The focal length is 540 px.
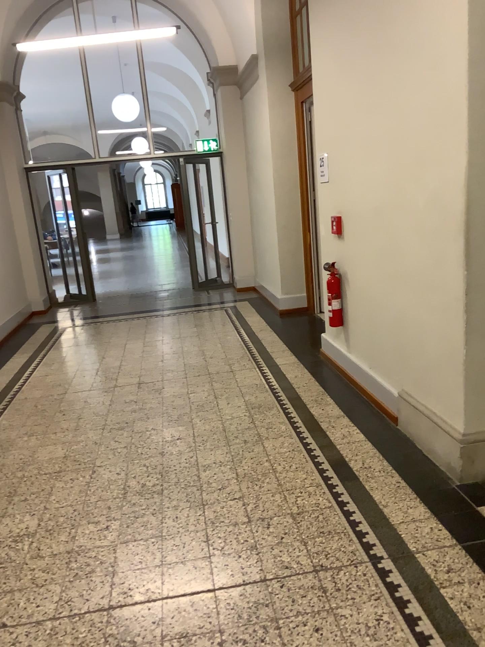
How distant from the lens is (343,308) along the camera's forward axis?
4.20m

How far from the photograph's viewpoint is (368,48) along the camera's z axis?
3.10 meters

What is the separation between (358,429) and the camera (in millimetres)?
3307

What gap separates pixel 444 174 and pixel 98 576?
7.59 ft

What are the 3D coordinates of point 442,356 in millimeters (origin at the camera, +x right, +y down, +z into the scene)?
(988, 173, 2670)

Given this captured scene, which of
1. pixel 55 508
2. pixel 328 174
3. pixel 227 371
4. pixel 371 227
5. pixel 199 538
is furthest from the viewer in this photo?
pixel 227 371

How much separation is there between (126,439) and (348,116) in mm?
2592

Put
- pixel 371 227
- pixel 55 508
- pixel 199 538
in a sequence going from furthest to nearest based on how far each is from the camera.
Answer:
pixel 371 227 → pixel 55 508 → pixel 199 538

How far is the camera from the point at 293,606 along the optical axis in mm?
1949

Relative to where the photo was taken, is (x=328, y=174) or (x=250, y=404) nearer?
(x=250, y=404)

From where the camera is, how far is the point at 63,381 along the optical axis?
468cm

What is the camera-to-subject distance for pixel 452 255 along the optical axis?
8.12ft

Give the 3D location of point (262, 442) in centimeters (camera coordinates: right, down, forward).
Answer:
(12, 73, 327)

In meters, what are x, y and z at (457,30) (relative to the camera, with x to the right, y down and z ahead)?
(0.90, -1.22, 2.25)

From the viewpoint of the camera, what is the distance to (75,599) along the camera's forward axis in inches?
82.3

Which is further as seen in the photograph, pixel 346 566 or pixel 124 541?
pixel 124 541

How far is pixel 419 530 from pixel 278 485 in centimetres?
74

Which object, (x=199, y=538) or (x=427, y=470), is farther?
(x=427, y=470)

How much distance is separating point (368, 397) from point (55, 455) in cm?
210

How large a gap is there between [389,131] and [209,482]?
216 centimetres

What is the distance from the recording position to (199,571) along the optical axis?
7.15ft

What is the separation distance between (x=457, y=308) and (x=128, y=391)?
273 centimetres

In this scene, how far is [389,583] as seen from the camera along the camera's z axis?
79.2 inches
